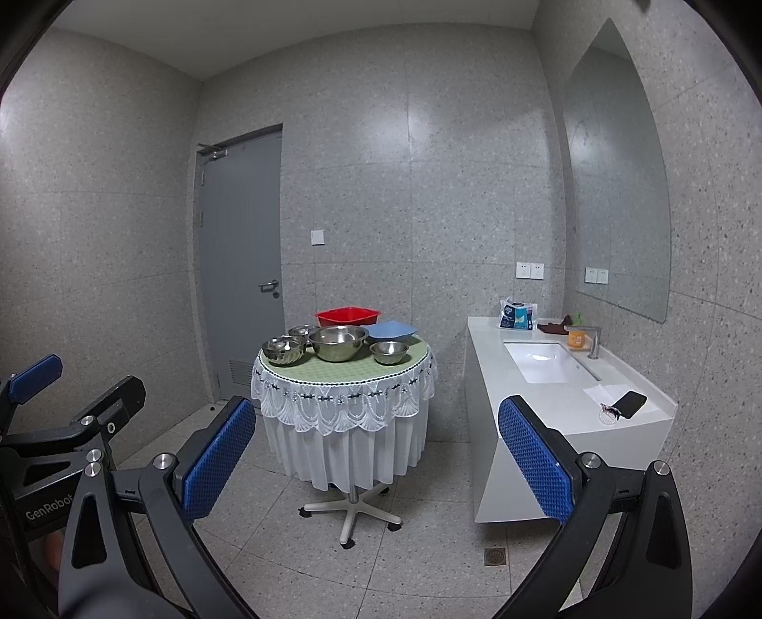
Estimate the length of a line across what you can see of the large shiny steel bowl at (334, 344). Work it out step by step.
True size ≈ 15.8 cm
Edge pixels: (311, 344), (362, 344)
Size in the image = 362 − 311 = 51 px
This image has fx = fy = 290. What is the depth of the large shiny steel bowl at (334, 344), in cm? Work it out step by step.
Distance = focal length × true size / size in the image = 290 × 15.8 / 51 = 89.8 cm
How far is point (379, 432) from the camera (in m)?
0.81
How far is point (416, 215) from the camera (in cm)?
156.2
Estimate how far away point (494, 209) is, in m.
1.45
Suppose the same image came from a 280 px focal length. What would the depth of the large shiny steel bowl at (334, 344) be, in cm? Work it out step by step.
Distance = focal length × true size / size in the image = 280 × 15.8 / 51 = 86.7 cm
